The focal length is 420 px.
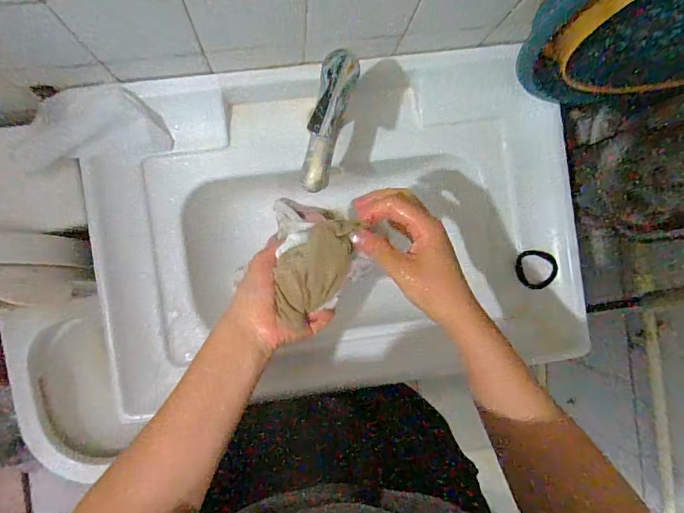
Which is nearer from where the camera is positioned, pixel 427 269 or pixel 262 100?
pixel 427 269

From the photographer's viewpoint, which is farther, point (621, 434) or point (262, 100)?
point (621, 434)

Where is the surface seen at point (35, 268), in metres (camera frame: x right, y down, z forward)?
(-0.545, 0.021, 0.718)

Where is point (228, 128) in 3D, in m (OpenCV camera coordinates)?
(-0.144, -0.162, 0.527)

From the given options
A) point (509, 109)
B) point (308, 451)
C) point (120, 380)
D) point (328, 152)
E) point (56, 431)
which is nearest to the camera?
point (308, 451)

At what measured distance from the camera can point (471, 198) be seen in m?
0.586

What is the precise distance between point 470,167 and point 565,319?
0.232 m

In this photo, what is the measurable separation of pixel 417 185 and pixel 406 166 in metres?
0.032

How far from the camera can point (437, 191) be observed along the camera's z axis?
1.996 ft

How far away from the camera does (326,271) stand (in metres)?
0.350

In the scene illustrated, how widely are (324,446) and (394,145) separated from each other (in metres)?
0.394

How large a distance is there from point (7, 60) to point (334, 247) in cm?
40.1

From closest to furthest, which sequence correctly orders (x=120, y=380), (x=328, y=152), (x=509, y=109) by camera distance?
1. (x=328, y=152)
2. (x=120, y=380)
3. (x=509, y=109)

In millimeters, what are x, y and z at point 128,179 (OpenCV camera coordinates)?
(-262, -94, 502)

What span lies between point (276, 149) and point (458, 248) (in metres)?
0.291

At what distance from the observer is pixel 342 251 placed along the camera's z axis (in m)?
0.355

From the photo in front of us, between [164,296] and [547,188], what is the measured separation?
507 millimetres

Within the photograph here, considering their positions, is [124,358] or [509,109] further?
[509,109]

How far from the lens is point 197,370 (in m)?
0.331

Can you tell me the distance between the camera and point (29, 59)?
43.1cm

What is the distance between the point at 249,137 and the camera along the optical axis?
1.791 ft

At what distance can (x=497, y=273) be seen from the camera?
0.577 meters

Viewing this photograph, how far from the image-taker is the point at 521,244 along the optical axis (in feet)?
1.868
